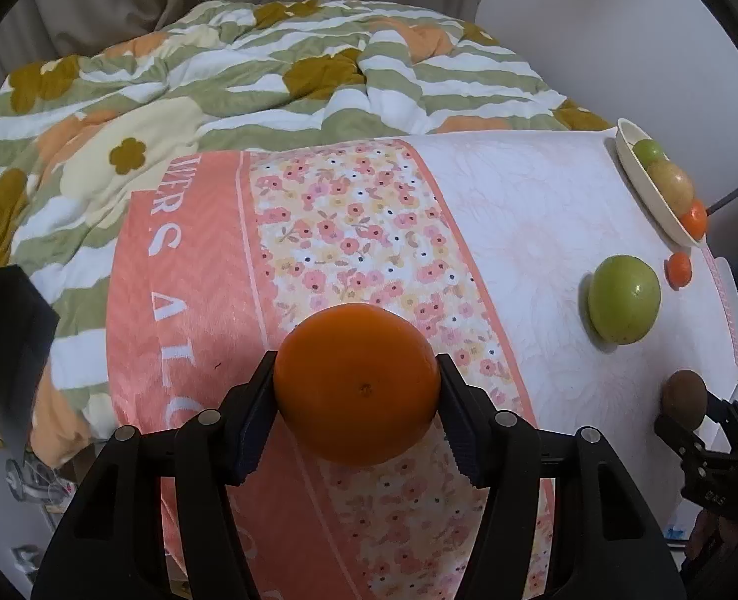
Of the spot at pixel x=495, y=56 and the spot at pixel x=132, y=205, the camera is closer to the spot at pixel x=132, y=205.
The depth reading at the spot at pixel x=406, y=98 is 422 mm.
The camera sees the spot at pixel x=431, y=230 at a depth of 163 mm.
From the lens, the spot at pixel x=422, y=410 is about 90 mm away.
